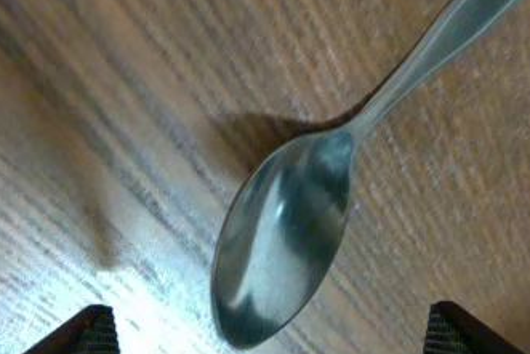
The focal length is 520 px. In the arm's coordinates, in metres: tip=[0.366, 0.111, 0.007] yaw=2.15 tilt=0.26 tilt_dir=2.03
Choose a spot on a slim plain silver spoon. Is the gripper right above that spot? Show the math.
Slim plain silver spoon: at (282, 231)
Spot straight below the gripper: (260, 299)
Offset right in the picture ≈ 0.005 m
Offset up in the picture ≈ 0.013 m
Picture right, in the arm's axes = (cos(yaw), sin(yaw)) = (cos(2.15), sin(2.15)) = (-0.547, 0.837)
Picture up, in the arm's axes = (-sin(yaw), cos(yaw)) = (-0.837, -0.547)
Move = offset right × picture right + offset up × picture up = 0.005 × (-0.547, 0.837) + 0.013 × (-0.837, -0.547) = (-0.014, -0.003) m
Goal = tip + move = (0.366, 0.111) + (-0.014, -0.003) = (0.352, 0.108) m
Length of the move = √((-0.014)² + (-0.003)²) = 0.014 m
Lined up (within 0.02 m)? 0.014 < 0.02, so yes
